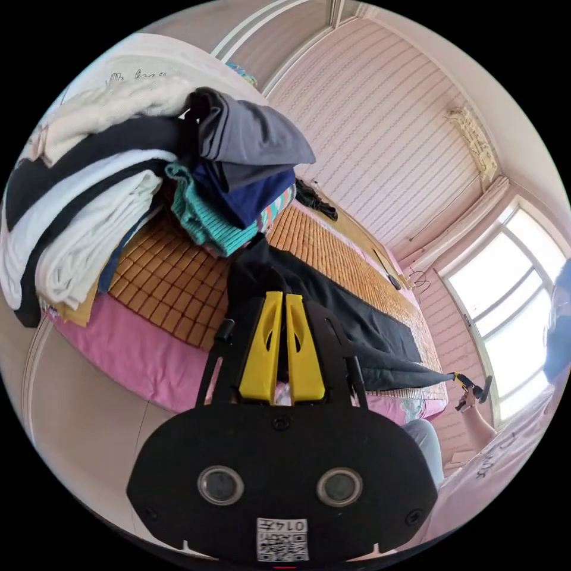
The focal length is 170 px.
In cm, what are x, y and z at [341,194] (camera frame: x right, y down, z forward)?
(69.8, -125.6, 189.0)

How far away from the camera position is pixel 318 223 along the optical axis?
101.8 centimetres

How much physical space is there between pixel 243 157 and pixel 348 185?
2.087m

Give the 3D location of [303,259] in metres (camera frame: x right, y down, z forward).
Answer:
(0.062, -0.127, 0.645)

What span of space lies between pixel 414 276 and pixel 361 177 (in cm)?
170.2

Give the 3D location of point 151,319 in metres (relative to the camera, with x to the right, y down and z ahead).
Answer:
(-0.245, 0.050, 0.243)

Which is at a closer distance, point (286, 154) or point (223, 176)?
point (223, 176)

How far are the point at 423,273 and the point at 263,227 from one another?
2.853m

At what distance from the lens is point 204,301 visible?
326 mm

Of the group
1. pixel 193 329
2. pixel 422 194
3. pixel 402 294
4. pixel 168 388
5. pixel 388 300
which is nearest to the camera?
pixel 168 388

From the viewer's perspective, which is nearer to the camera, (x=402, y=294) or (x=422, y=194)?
(x=402, y=294)

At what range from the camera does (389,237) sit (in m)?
2.192

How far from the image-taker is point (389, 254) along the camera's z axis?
2.106 metres

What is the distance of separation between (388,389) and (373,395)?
0.095 m

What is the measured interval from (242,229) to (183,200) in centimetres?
14.1

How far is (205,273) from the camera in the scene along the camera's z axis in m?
0.362

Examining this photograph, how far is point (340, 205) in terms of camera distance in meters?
1.999

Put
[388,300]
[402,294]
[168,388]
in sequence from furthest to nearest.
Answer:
[402,294] > [388,300] > [168,388]

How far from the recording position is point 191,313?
0.296 metres

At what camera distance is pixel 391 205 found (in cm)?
185.4

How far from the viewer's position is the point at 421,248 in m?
2.144

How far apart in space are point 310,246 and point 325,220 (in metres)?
0.551

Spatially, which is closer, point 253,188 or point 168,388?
point 168,388
